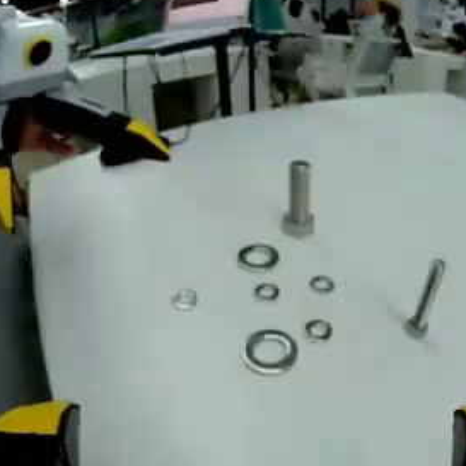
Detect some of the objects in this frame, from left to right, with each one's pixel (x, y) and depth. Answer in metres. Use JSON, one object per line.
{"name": "metal washer", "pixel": [253, 342], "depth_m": 0.236}
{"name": "silver metal bolt", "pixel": [297, 221], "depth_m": 0.327}
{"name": "metal washer", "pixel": [318, 330], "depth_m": 0.242}
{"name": "silver metal bolt", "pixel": [417, 326], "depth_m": 0.230}

